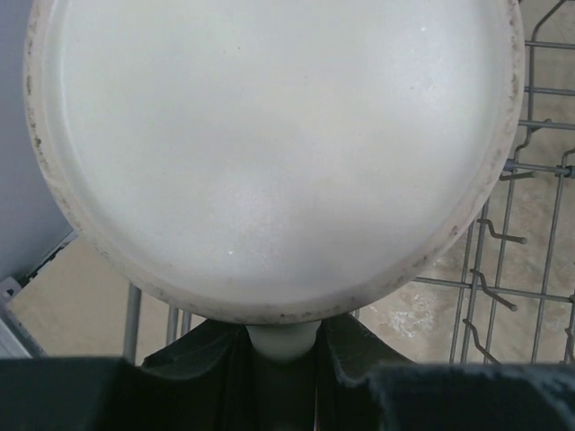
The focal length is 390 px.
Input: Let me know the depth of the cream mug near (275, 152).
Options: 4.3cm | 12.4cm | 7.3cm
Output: 7.3cm
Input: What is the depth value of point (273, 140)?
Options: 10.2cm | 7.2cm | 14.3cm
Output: 7.2cm
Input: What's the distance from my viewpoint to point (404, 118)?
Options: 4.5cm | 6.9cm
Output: 6.9cm
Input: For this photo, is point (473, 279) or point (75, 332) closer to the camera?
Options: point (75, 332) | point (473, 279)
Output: point (473, 279)
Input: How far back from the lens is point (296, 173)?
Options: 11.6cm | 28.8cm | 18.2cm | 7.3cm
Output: 7.3cm
